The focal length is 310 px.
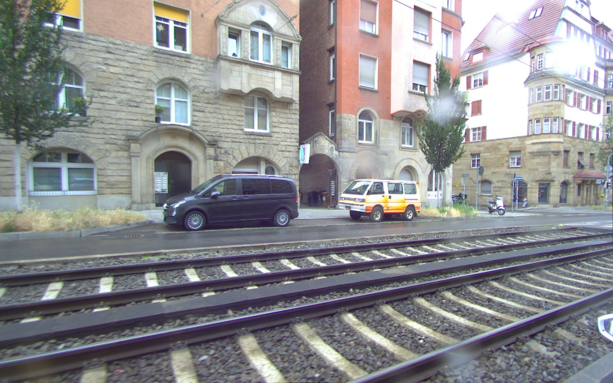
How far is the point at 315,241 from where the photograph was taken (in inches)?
327

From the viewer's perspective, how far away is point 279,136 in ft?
56.1

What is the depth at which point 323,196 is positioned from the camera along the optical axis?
65.5 feet

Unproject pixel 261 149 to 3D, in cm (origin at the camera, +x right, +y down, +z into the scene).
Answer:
(-250, -225, 1659)

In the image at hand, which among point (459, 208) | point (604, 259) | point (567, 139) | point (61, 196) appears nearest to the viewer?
point (604, 259)

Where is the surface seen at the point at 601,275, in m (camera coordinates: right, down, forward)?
(5.91, 1.59, 6.35)

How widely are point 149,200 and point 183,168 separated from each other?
6.92 ft

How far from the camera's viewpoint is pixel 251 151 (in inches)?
641

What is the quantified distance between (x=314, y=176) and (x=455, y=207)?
918cm

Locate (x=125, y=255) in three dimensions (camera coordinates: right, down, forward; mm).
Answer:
(-7827, 2532, 13441)

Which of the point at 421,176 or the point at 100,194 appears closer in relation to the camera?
the point at 100,194

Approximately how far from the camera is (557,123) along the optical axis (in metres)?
33.2

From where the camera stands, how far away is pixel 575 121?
36142mm

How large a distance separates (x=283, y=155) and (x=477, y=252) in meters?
11.3

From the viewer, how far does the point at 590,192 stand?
39311 millimetres

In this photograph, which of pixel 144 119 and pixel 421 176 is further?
pixel 421 176

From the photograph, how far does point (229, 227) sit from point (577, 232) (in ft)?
46.5

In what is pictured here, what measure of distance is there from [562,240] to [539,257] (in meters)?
3.68

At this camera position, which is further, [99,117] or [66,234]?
[99,117]

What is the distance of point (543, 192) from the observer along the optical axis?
113ft

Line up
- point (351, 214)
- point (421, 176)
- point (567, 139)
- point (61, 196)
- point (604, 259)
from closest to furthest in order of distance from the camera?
point (604, 259) → point (61, 196) → point (351, 214) → point (421, 176) → point (567, 139)

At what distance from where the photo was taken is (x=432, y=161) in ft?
61.5

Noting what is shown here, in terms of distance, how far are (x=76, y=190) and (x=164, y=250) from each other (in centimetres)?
424
